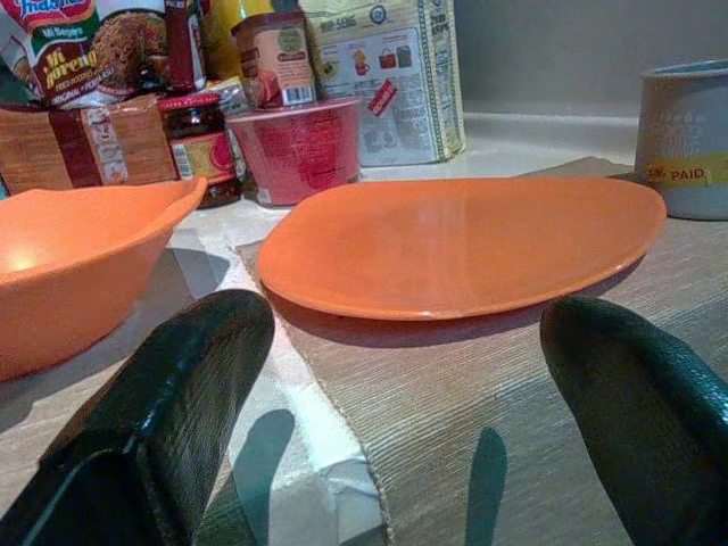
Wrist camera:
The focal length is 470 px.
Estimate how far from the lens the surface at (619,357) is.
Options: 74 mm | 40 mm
74 mm
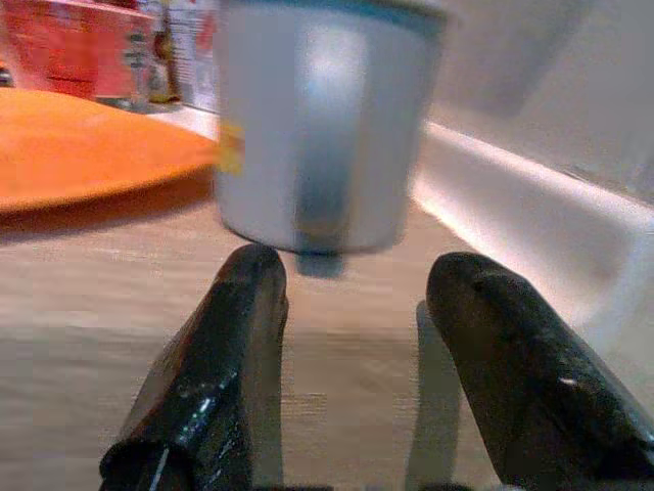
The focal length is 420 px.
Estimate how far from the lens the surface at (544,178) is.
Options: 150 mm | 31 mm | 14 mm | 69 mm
150 mm
